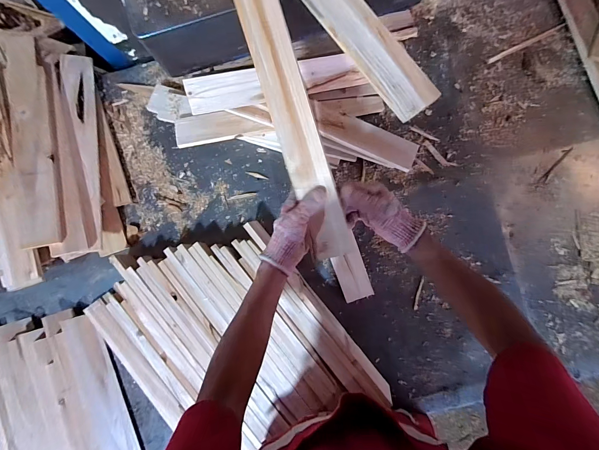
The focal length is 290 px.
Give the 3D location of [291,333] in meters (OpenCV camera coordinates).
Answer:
(-0.018, 0.233, 0.622)

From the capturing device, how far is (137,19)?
48.1cm

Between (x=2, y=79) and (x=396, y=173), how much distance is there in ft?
3.00

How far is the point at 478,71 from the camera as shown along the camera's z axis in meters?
0.71

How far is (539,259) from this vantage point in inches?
26.33

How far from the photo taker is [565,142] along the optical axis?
27.14 inches

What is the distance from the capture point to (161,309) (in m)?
0.65

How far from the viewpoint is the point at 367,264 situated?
0.69 meters

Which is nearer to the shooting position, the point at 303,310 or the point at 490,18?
the point at 303,310

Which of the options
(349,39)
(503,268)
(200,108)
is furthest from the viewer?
(503,268)

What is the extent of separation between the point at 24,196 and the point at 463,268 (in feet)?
2.79

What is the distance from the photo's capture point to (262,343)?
1.452ft

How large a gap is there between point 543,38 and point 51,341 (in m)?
1.38

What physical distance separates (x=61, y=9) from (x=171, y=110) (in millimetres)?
253

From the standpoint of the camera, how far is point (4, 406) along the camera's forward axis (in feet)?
2.20

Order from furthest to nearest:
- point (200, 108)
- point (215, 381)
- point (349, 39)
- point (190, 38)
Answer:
point (200, 108) → point (190, 38) → point (349, 39) → point (215, 381)

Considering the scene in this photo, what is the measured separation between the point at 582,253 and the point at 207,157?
90.8 centimetres

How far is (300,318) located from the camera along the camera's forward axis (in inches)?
24.57

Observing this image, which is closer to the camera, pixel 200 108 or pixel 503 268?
pixel 200 108

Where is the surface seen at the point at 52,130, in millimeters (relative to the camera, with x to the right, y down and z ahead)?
(-553, -212, 652)

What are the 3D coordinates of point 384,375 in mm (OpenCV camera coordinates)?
(197, 347, 674)

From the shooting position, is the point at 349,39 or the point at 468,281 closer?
the point at 468,281

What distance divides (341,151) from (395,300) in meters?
0.37
